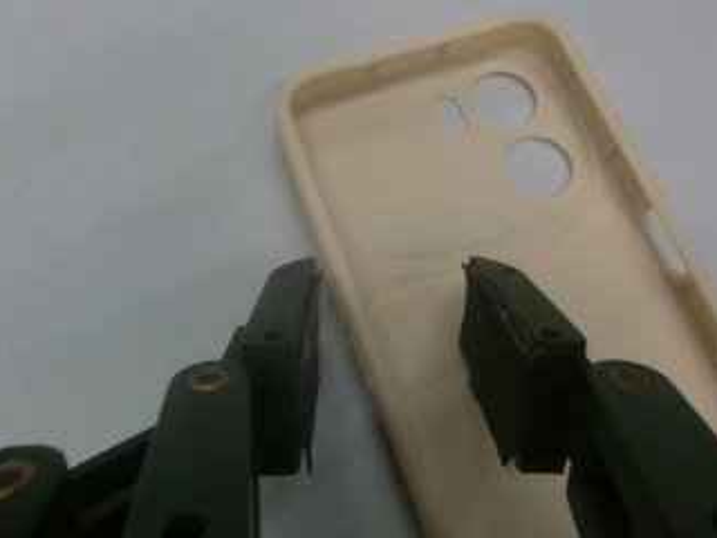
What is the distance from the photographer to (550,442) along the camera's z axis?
7.2cm

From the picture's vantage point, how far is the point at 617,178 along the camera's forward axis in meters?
0.129

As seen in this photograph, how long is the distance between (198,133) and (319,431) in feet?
0.258

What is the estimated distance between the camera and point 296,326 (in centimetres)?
7.4

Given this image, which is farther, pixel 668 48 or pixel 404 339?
pixel 668 48

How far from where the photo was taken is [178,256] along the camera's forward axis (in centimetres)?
11.2

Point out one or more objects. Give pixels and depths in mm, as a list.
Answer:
- beige phone case (429, 200): 122 mm

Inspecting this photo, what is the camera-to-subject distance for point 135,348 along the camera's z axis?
106mm

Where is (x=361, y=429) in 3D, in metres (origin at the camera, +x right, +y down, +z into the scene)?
(0.001, 0.035, 0.107)

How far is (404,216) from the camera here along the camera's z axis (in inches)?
4.75

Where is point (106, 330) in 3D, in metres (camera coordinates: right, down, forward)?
(-0.056, 0.014, 0.106)

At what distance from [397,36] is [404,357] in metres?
0.089

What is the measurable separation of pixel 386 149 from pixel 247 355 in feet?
0.244

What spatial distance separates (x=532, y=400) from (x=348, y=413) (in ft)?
0.158

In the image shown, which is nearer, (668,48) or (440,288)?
(440,288)

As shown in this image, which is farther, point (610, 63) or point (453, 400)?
point (610, 63)

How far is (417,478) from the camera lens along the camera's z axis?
10.4 centimetres

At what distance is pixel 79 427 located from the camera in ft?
0.328
